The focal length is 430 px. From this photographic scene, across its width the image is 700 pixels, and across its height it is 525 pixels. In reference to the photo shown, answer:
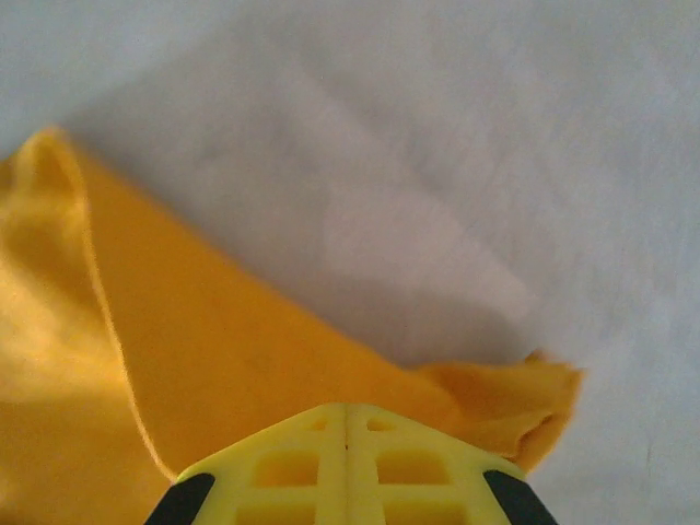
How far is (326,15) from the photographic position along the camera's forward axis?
0.449 ft

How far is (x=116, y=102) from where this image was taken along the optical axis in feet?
0.431

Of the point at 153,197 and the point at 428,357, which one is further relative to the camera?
the point at 428,357

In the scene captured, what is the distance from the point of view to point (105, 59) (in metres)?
0.128

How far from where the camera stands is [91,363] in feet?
0.484

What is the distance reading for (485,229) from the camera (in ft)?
0.550

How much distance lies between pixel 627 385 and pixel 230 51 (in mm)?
224

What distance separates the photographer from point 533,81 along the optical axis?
0.511 ft

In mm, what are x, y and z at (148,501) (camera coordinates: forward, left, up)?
(167, 77, -93)

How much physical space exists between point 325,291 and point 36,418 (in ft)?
0.372

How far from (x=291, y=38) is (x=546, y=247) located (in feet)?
0.412

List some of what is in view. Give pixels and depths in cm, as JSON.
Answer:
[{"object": "t-shirt", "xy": [219, 361], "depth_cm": 14.4}]

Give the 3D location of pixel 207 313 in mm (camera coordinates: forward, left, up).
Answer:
(144, 46, -17)

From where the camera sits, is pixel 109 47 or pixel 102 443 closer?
pixel 109 47

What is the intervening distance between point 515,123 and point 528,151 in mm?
12

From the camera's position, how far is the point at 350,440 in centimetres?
7.2

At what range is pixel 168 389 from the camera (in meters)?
0.135
